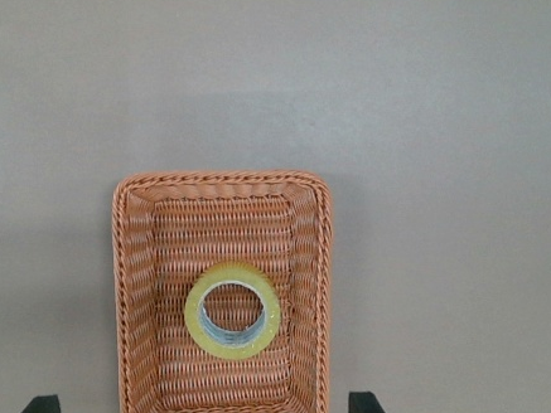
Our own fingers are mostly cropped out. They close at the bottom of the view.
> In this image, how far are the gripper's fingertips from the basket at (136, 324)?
roughly 437 mm
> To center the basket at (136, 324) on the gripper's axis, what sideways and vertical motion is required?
106 mm to the left; 107 mm down
